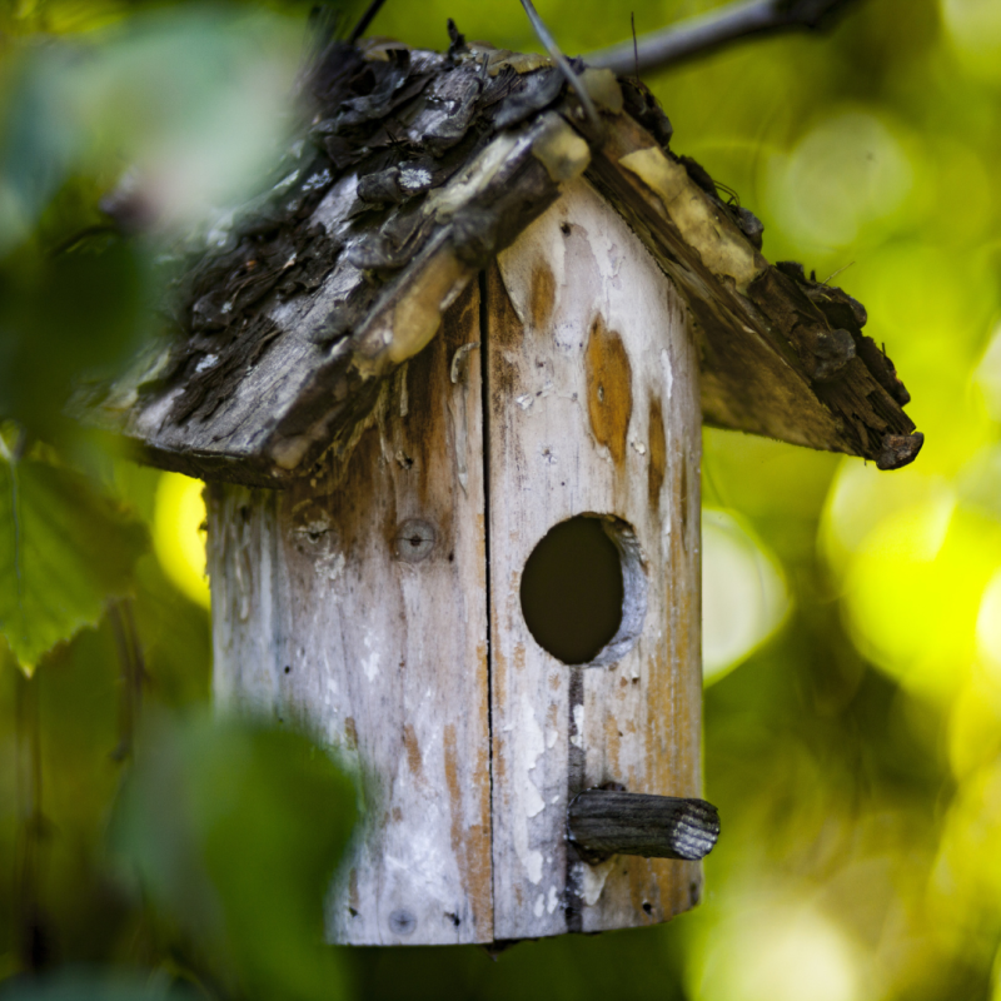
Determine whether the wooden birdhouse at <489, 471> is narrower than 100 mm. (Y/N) N
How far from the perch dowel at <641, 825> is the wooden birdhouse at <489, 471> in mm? 93
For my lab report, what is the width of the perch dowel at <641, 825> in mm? 14
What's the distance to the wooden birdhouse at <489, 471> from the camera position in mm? 362
